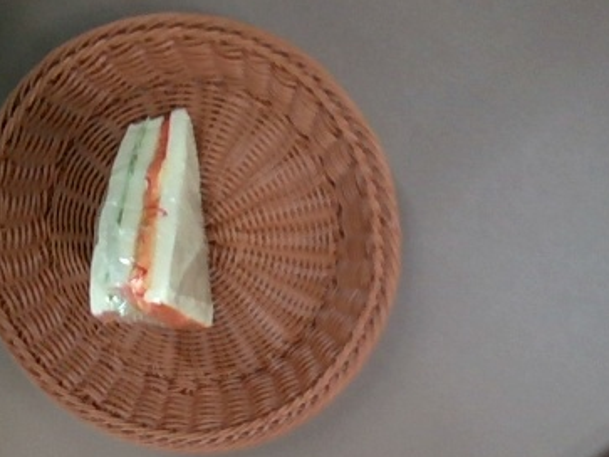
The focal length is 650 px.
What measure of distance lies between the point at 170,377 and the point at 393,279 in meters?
0.188

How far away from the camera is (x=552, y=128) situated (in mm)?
455

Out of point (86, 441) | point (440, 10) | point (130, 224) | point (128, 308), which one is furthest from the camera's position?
point (86, 441)

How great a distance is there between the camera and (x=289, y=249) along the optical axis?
0.457m

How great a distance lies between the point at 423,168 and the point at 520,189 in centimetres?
6.7

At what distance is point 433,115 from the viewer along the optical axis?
459 mm

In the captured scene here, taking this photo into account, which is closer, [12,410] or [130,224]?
[130,224]

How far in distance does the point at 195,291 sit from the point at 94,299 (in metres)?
0.072

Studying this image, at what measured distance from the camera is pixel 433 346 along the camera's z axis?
0.478 meters

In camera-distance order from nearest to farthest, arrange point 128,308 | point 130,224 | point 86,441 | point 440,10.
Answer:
point 128,308, point 130,224, point 440,10, point 86,441

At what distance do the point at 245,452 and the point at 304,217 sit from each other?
0.195m

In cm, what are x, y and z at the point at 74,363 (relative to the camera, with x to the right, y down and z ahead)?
(-17.0, 9.9, 46.2)

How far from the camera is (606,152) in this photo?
45.4 centimetres

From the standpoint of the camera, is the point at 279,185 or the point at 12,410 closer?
the point at 279,185

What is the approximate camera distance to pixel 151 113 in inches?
18.00

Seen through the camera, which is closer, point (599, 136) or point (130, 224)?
point (130, 224)

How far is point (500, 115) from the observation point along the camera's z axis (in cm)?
45.6

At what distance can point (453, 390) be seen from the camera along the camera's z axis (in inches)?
18.94

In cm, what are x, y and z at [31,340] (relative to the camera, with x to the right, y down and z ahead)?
(-19.8, 8.0, 45.2)

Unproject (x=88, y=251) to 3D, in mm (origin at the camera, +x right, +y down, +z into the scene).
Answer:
(-160, 17, 473)

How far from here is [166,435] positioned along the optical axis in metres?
0.440

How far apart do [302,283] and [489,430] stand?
0.591ft

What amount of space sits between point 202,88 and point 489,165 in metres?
0.203
